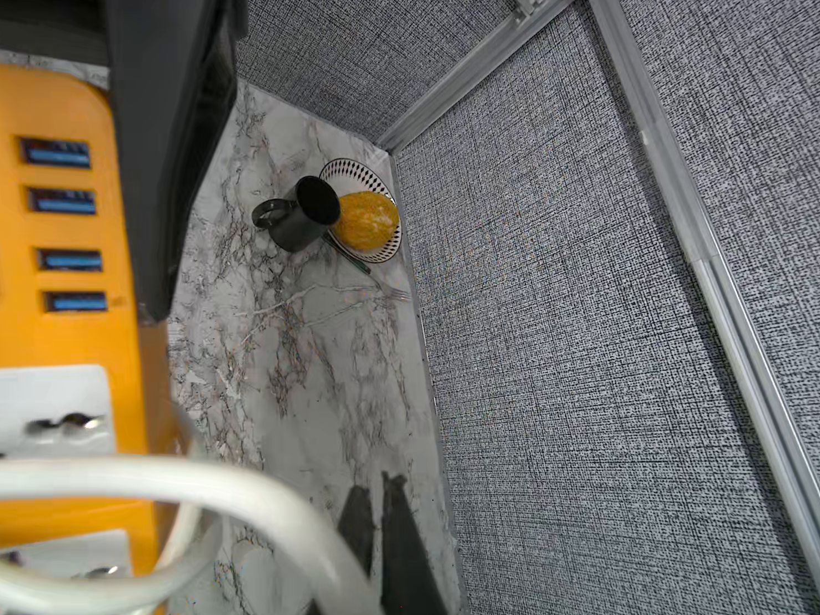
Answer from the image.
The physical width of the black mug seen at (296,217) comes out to 2.9 in.
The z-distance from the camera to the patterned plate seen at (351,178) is 29.7 in.
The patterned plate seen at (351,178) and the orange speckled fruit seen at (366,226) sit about 5.4 in from each other.
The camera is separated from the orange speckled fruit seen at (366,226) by 26.5 in.
